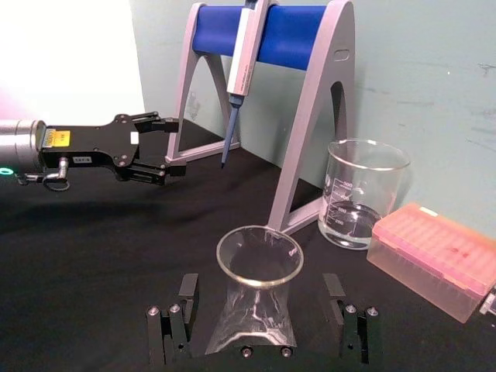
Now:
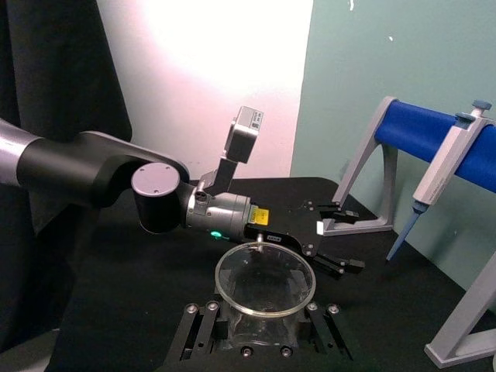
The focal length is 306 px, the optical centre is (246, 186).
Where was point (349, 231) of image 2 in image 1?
[198, 155]
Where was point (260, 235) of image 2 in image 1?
[62, 159]
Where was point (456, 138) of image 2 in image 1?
[247, 20]
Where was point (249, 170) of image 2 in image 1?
hidden
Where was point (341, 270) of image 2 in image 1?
[161, 173]
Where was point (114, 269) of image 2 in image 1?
out of view
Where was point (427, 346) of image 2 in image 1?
[265, 226]
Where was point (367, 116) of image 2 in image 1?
hidden
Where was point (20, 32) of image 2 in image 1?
out of view
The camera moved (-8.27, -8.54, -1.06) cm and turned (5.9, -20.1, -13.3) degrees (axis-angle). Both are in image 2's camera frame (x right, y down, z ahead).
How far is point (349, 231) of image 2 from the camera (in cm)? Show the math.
Match in image 1: (198, 155)
Lens distortion: small
Corrected for the turn = (198, 155) rotated by (-5.9, 20.1, 13.3) degrees = (310, 189)
Disparity in y = 189 − 231 = -42 px
Pixels from centre = 189 − 186 = 3 px
Depth = (focal length × move down − pixels from centre × move ahead) / disparity = (306 × (-8.54) − 3 × (-1.06)) / (-42) = (-2613.24 − (-3.18)) / (-42) = -2610.06 / (-42) = 62.1 cm
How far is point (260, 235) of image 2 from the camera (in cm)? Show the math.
Match in image 1: (62, 159)
Lens distortion: small
Corrected for the turn = (62, 159) rotated by (-5.9, 20.1, 13.3) degrees = (193, 167)
Disparity in y = 167 − 235 = -68 px
Pixels from centre = 167 − 186 = -19 px
Depth = (focal length × move down − pixels from centre × move ahead) / disparity = (306 × (-8.54) − (-19) × (-1.06)) / (-68) = (-2613.24 − 20.14) / (-68) = -2633.38 / (-68) = 38.7 cm
